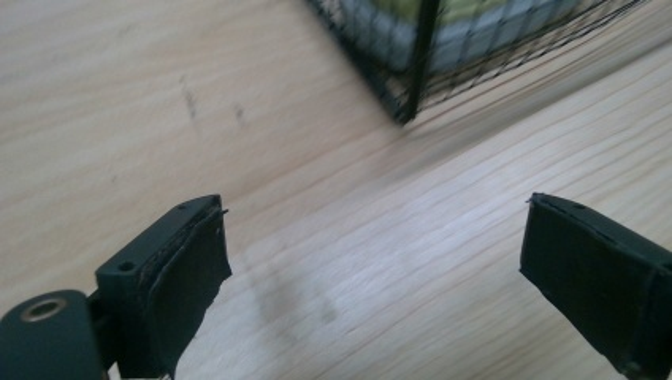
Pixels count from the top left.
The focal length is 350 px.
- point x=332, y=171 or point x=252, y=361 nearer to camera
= point x=252, y=361
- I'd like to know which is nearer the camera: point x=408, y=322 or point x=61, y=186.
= point x=408, y=322
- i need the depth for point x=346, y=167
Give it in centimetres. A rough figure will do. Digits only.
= 15
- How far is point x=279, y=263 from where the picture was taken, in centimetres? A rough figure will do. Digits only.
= 13
